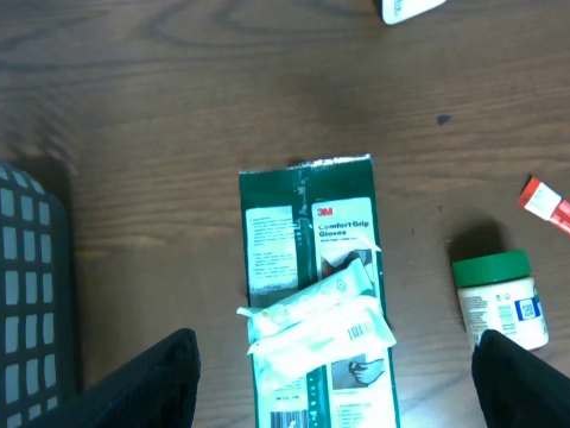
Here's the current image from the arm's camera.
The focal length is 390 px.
Which direction, left or right, aligns the end effector with the white packet at (344, 332)?
To reach the white packet at (344, 332), the hand has to go right.

Must the jaws be moved left so they line up with the red snack packet at (539, 200)? Reply YES or NO.
NO

Teleop check — nudging the hand 60 cm forward, would it still be short of the red snack packet at (539, 200)? Reply YES or NO.
NO

Along the gripper's pointing direction, how far is the fingertip plane from the white packet at (344, 332) (centimeters)?
The white packet at (344, 332) lies ahead of the gripper tips, along the gripper axis, by 20 cm.

